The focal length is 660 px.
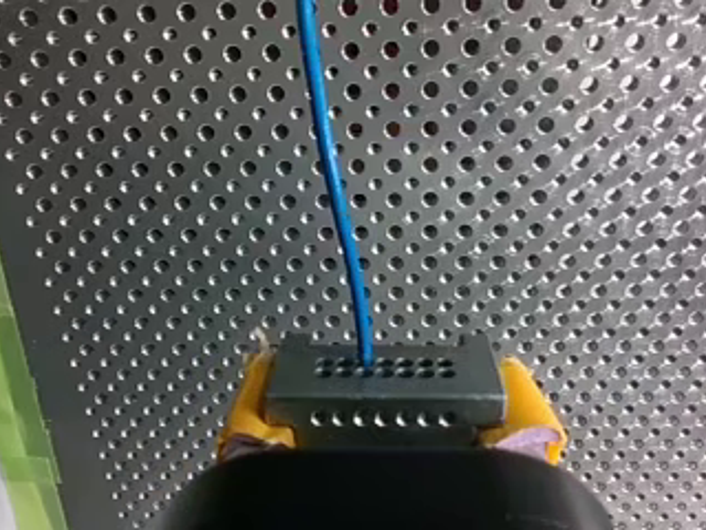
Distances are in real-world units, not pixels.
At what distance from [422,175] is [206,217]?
126 millimetres

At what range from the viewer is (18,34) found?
0.345 meters

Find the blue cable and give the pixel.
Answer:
(334,186)

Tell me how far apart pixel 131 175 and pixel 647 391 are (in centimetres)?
34.4

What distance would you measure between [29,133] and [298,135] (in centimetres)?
14.6

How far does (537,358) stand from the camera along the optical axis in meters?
0.417

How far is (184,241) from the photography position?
15.52 inches

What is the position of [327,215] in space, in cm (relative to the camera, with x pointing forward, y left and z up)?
(38.0, 1.4, 2.8)

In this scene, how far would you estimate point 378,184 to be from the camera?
0.373 metres

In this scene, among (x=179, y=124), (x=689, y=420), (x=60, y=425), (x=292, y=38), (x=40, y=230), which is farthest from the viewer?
(x=60, y=425)

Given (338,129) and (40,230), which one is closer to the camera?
(338,129)

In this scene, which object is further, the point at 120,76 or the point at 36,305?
the point at 36,305

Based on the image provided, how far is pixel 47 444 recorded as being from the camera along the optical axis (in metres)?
0.477

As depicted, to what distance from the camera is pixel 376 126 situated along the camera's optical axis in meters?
0.355

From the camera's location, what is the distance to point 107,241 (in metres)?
0.398

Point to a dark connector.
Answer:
[384, 383]

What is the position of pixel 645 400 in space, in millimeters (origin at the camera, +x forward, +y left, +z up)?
(427, -191, -89)

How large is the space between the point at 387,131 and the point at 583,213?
0.392ft

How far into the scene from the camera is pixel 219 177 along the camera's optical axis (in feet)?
1.227
